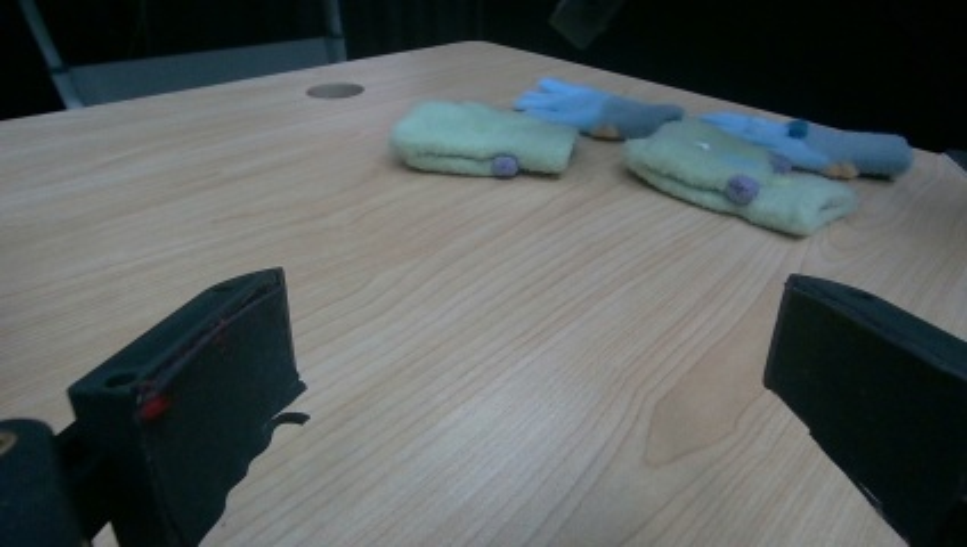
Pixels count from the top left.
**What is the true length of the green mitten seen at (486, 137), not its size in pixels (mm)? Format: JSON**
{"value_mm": 108}

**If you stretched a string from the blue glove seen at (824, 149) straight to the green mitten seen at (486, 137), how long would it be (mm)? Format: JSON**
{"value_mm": 222}

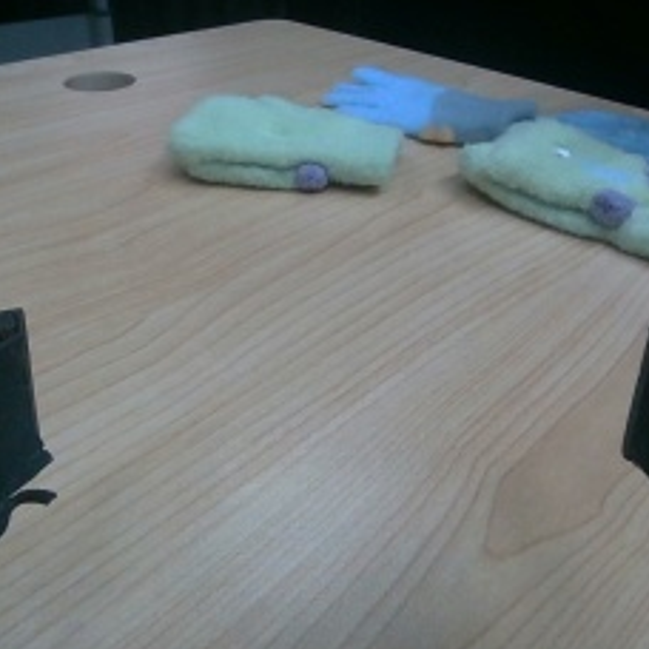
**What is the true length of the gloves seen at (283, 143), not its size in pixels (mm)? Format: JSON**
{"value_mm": 106}

